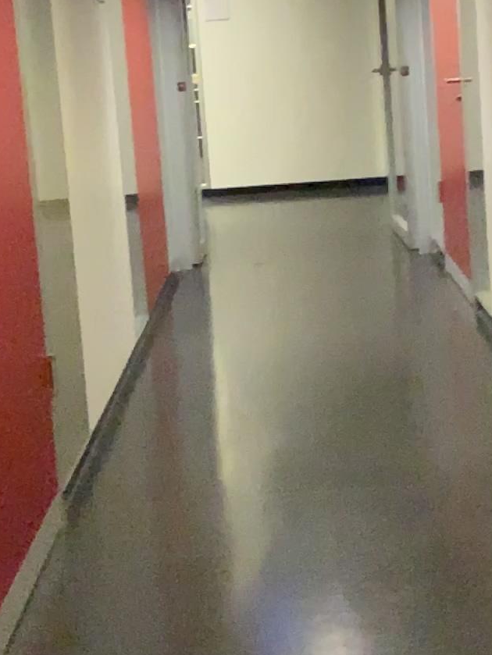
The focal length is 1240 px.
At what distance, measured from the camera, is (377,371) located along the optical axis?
15.7 feet

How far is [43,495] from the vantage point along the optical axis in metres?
3.46

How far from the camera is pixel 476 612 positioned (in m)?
2.83

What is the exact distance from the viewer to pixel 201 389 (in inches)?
184

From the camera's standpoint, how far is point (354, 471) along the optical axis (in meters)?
3.76

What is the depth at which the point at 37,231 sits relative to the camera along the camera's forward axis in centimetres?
344

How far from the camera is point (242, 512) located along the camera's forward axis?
351 cm

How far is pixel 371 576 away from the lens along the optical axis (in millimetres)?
3052
